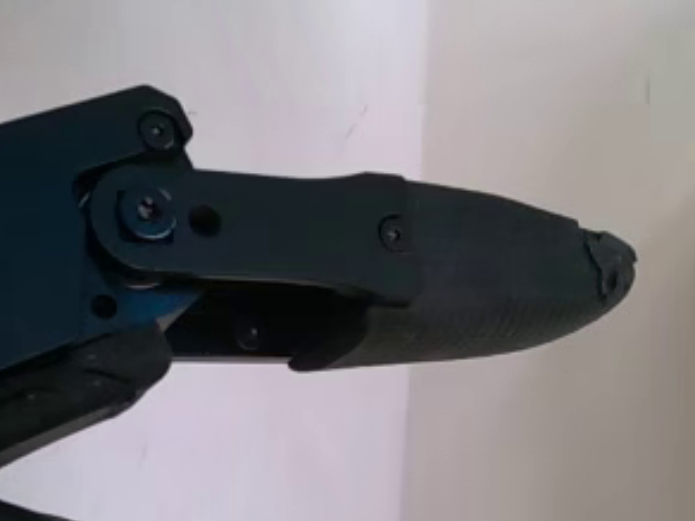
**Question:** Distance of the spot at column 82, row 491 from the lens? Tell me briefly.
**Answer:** The range from the camera to the spot at column 82, row 491 is 258 mm.

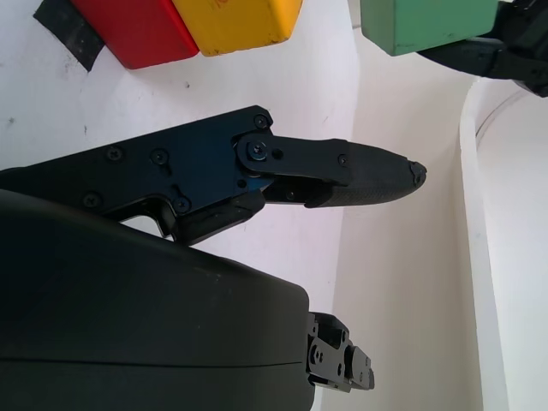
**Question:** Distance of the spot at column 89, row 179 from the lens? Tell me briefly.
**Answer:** The range from the camera to the spot at column 89, row 179 is 72 mm.

